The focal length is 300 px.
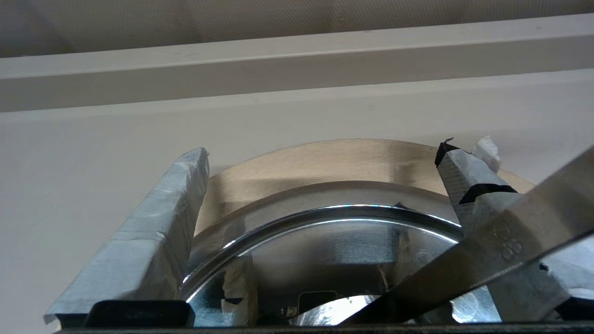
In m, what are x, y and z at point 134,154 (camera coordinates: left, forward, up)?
(0.085, 0.154, 0.007)

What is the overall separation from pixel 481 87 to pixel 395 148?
0.231 ft

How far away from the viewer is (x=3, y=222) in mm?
139

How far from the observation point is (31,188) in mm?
146

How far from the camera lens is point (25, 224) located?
13.9 cm

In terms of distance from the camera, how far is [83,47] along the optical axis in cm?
15.9

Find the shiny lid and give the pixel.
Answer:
(324,241)

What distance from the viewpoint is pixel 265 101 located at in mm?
169

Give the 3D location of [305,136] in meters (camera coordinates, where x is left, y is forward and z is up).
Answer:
(-0.003, 0.160, 0.017)

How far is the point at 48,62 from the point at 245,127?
4.02 inches

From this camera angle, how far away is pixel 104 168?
151 millimetres

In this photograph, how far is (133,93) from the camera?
16.1cm

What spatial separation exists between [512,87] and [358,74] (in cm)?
8.9

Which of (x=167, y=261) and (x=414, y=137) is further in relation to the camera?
(x=414, y=137)

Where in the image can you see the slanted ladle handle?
(511,241)

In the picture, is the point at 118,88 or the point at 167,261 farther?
the point at 118,88

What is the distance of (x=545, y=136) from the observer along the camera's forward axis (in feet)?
0.504
